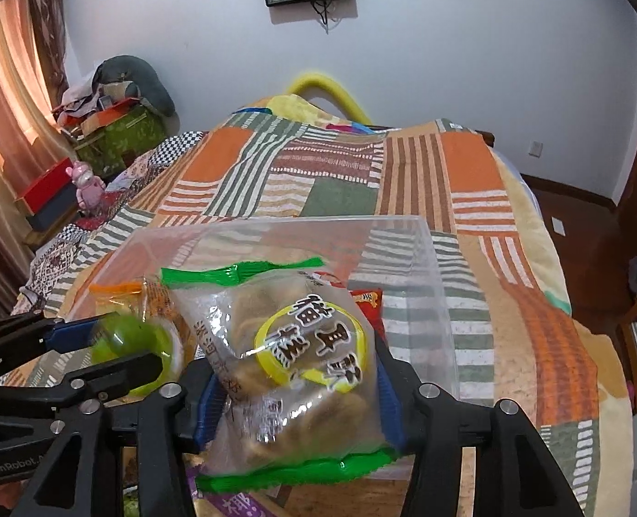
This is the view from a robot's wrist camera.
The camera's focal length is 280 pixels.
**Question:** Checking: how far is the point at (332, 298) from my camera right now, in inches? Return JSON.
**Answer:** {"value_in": 4.1}

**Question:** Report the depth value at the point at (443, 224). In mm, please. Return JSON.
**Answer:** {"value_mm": 383}

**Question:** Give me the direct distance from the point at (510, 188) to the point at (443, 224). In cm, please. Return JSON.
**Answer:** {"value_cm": 15.3}

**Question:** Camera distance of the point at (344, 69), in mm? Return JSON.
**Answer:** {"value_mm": 1167}

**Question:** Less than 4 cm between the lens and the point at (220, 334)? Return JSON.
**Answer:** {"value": false}

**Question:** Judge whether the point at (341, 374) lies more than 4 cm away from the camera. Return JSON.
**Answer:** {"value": true}

